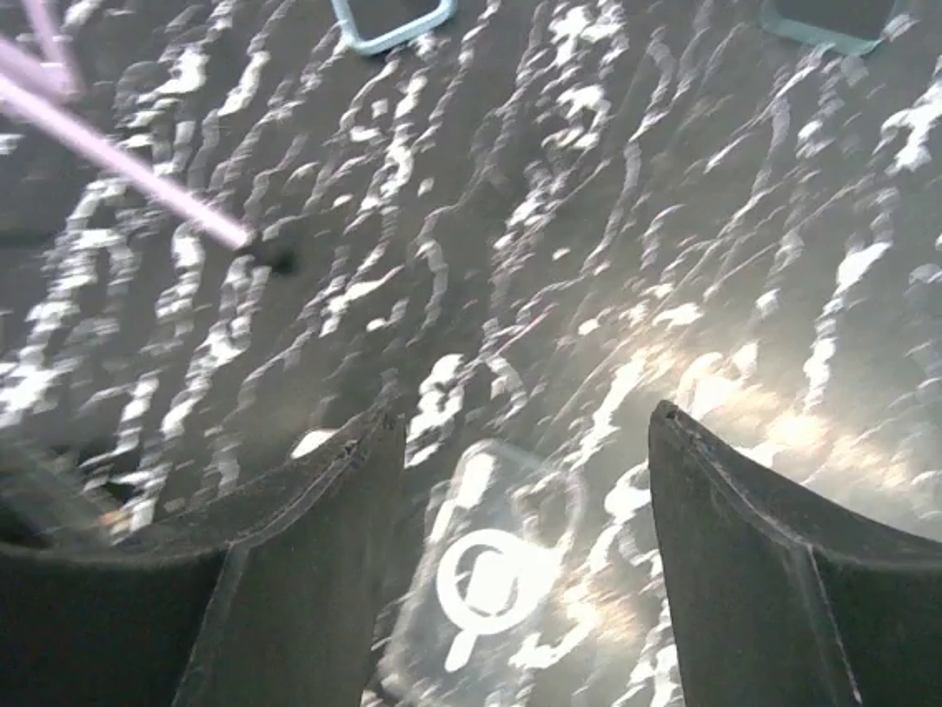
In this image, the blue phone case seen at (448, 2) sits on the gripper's left.
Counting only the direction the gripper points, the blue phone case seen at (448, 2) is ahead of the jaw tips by 37 cm.
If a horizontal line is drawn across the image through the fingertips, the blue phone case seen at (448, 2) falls above it.
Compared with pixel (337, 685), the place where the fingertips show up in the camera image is higher.
